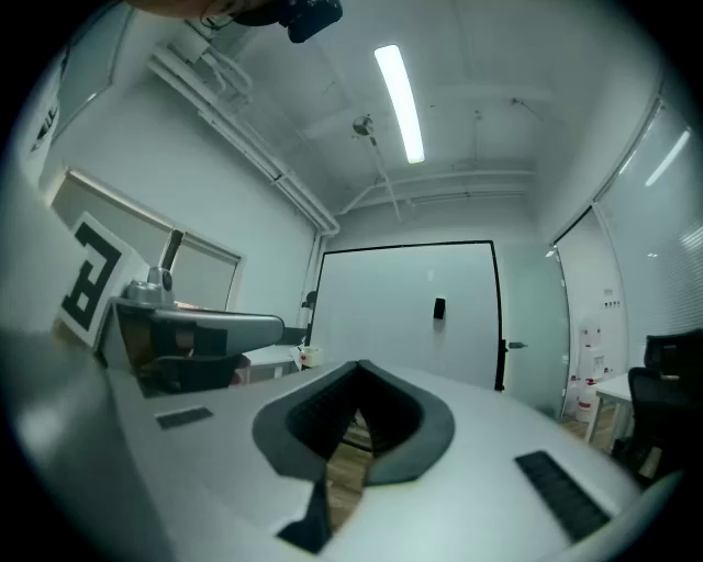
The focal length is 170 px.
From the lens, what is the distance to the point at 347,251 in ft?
3.830

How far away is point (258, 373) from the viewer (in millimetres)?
1420

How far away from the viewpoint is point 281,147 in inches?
75.76

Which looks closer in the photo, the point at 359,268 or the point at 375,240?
the point at 359,268

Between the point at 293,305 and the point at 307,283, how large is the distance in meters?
0.416

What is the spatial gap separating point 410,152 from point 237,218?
2.061 metres

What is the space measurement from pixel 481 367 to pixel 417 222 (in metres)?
2.374

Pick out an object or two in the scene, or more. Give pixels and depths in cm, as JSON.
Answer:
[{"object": "eraser", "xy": [438, 311], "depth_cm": 80.3}]

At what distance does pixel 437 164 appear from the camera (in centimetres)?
202.7

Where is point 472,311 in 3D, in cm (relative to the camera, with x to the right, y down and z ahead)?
(61.2, 16.3, 73.7)

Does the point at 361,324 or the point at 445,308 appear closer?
the point at 445,308

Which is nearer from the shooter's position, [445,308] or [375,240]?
[445,308]

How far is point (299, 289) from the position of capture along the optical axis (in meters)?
2.525

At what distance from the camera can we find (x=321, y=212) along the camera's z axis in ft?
7.909

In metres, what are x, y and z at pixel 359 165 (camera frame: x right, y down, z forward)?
(0.095, -1.758, 2.253)

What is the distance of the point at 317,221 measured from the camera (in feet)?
8.194

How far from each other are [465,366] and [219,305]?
225.1 centimetres

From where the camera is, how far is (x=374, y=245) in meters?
2.778
